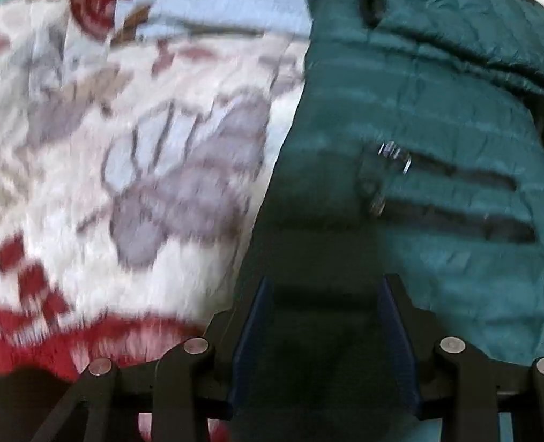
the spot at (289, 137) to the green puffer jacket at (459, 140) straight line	11 cm
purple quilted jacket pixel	not found
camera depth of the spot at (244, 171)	19 cm
